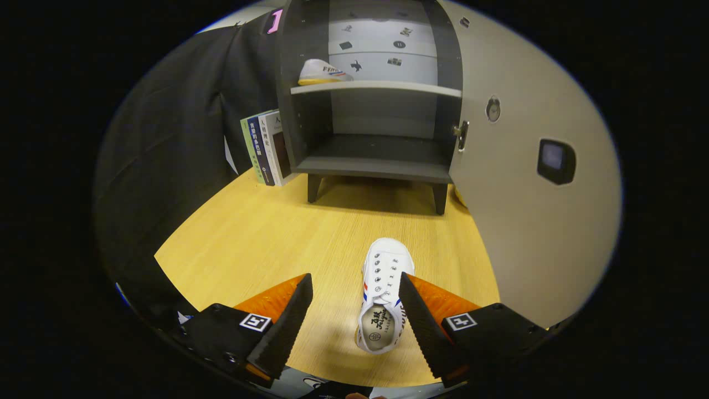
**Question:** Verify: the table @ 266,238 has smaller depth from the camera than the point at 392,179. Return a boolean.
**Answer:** true

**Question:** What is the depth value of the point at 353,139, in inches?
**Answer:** around 20.0 in

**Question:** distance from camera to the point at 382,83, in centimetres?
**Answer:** around 23.5 cm

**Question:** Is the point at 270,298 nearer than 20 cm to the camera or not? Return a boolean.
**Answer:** true

